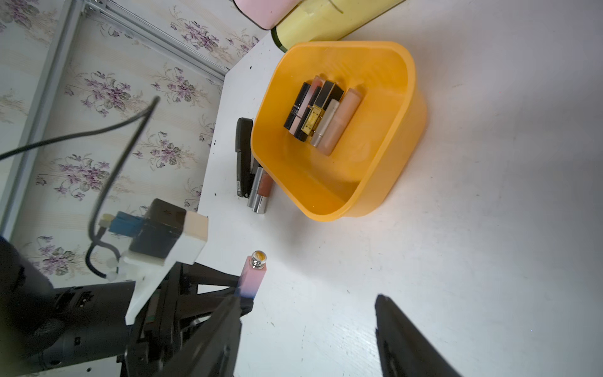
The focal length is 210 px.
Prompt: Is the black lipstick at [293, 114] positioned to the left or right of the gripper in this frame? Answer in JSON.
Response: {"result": "left"}

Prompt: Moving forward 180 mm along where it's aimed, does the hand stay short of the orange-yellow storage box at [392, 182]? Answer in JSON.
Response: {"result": false}

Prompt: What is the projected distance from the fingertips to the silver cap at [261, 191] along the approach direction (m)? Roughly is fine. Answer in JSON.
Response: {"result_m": 0.28}

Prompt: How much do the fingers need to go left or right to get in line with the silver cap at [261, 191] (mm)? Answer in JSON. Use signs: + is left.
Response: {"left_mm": 80}

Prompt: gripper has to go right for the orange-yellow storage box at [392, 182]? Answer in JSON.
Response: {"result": true}

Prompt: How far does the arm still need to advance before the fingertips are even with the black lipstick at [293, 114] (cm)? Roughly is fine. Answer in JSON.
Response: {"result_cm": 31}

